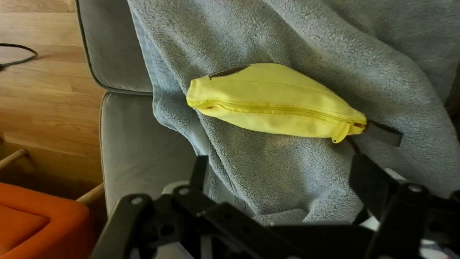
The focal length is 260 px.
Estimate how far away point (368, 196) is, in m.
0.140
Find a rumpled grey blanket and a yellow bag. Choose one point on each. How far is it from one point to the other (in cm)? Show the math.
Rumpled grey blanket: pixel (302, 176), depth: about 34.0 cm
Yellow bag: pixel (277, 99), depth: about 28.7 cm
Offset across the image: about 10.2 cm
Depth offset = 34.0 - 28.7 = 5.3 cm
Distance = sqrt(offset across the image^2 + depth offset^2) = sqrt(10.2^2 + 5.3^2) = 11.5 cm
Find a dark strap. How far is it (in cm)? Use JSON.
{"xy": [384, 133], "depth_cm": 25.8}
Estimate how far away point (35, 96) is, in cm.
113.6
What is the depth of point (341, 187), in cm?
29.3
